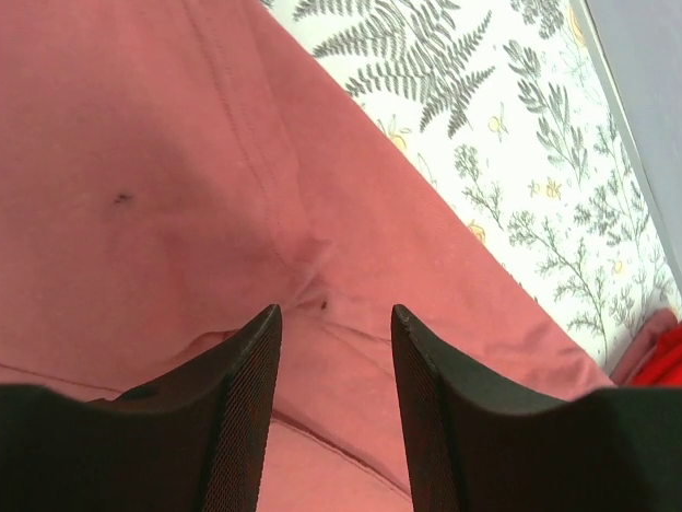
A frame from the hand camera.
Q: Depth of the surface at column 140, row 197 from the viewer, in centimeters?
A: Looks like 16.1 cm.
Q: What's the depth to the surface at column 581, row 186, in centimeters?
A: 28.4 cm.
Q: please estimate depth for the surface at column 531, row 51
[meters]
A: 0.247 m.
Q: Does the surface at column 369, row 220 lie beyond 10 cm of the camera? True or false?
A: true
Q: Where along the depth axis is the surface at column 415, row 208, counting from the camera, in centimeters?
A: 21.7 cm, roughly.
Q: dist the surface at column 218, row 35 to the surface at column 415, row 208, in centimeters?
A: ~11.7 cm
